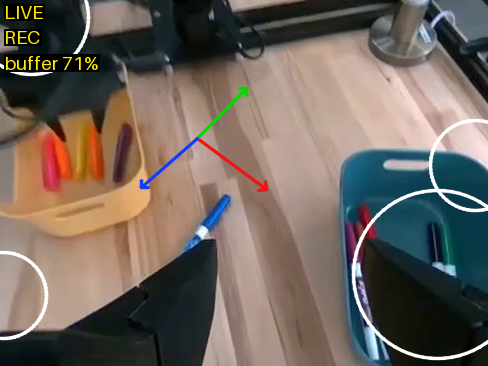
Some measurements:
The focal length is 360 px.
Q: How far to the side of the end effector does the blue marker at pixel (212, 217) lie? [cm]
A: left by 6.4 cm
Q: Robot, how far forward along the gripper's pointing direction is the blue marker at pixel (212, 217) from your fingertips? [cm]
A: 27.0 cm
